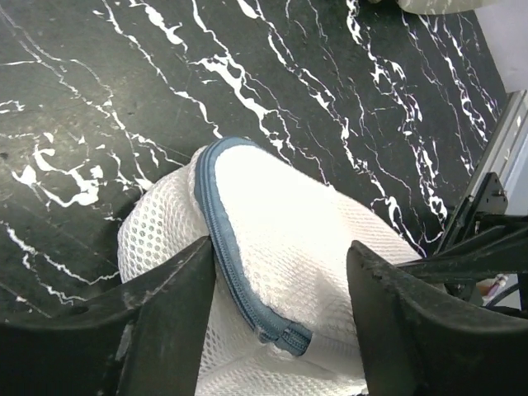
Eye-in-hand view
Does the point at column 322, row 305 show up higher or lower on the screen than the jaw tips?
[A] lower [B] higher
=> [A]
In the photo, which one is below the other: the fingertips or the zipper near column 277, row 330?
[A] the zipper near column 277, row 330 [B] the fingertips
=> [A]
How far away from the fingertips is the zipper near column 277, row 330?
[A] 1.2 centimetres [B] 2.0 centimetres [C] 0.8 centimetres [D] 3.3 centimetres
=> [D]
